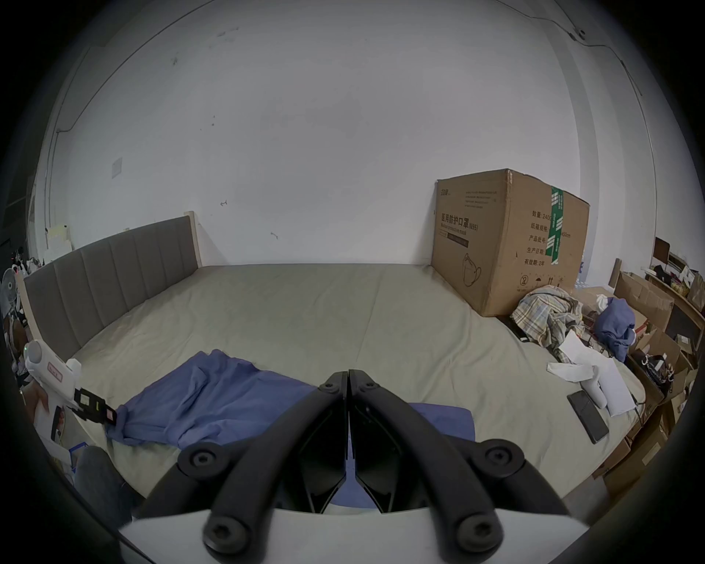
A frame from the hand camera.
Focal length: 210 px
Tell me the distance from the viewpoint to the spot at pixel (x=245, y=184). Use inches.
I'd say 40.1 inches.

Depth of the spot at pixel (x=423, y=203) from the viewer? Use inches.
41.6 inches from the camera.

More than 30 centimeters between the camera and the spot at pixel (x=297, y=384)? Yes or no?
Yes.

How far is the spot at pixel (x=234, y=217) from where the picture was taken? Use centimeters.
The depth is 109.0 centimeters.

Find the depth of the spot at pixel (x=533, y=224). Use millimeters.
Approximately 491 millimeters.

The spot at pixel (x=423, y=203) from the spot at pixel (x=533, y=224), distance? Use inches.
My estimate is 25.4 inches.

